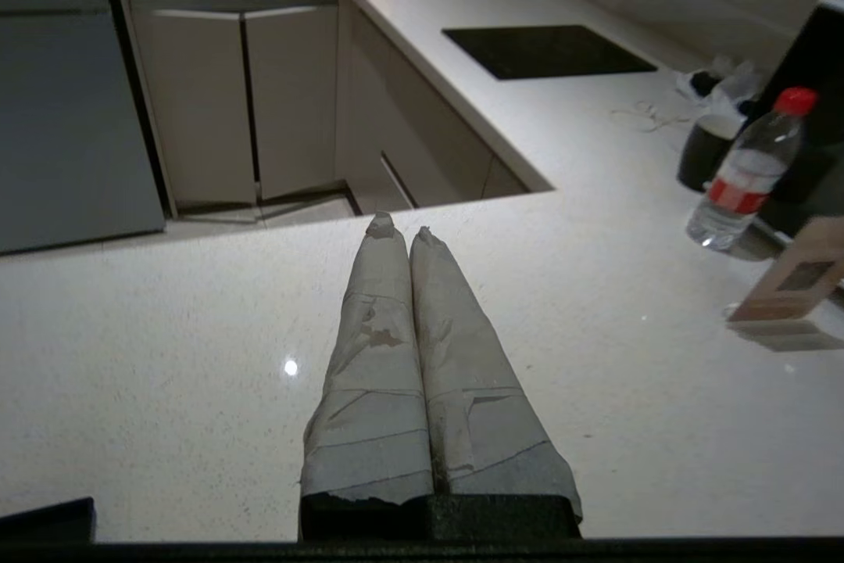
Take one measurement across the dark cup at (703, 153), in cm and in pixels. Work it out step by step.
Physical size ≈ 12.5 cm
Opposite edges: (687, 186), (722, 116)
Size in pixels = sqrt((722 - 687)^2 + (186 - 116)^2) = 78 px
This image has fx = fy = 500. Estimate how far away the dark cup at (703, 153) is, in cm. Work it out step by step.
Distance from the camera = focal length * physical size / size in pixels = 500 * 12.5 / 78 = 80.1 cm
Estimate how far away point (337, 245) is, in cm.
62.3
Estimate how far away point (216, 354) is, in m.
0.49
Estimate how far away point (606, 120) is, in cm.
93.4
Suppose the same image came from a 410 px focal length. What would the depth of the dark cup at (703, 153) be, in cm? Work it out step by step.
Distance from the camera = focal length * physical size / size in pixels = 410 * 12.5 / 78 = 65.7 cm
